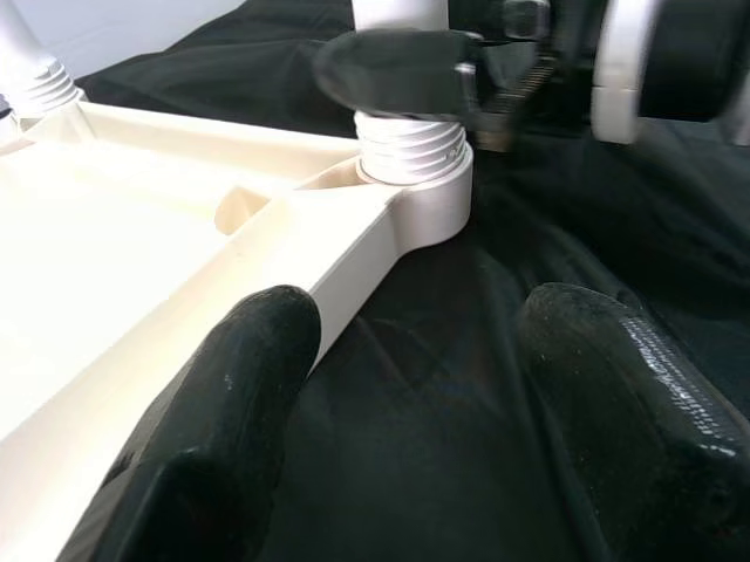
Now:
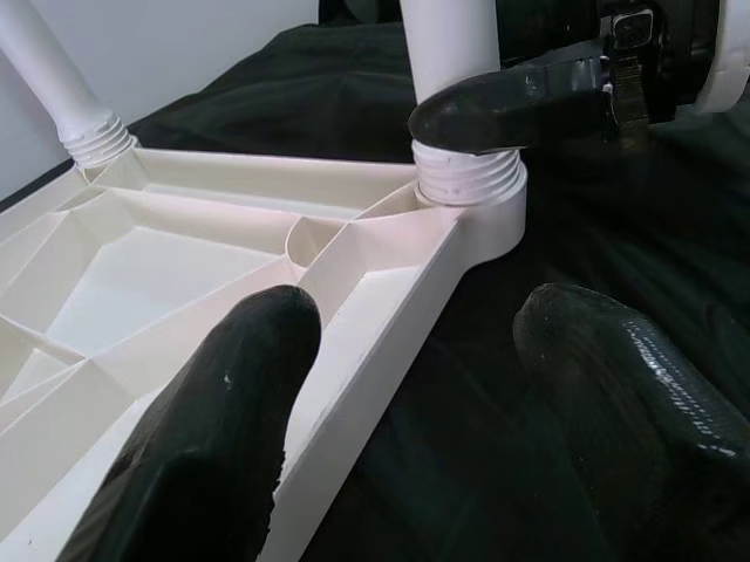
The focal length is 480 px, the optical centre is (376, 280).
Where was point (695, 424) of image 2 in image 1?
on the gripper
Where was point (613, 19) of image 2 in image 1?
moved
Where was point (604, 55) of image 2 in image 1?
moved
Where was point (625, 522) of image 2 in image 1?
on the gripper
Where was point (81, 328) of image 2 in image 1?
out of view
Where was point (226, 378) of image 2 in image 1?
on the gripper
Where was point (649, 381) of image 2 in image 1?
on the gripper
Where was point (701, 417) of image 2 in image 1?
on the gripper
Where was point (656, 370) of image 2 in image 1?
on the gripper
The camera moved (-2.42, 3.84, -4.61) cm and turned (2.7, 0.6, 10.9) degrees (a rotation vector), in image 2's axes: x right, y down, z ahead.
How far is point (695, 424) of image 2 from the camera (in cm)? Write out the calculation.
Same point in image 1: it moves with the camera, so can't triangulate
Estimated depth ≈ 5.7 cm
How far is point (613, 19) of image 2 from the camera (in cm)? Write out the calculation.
Same point in image 1: it moved, so can't triangulate
Estimated depth ≈ 15.6 cm
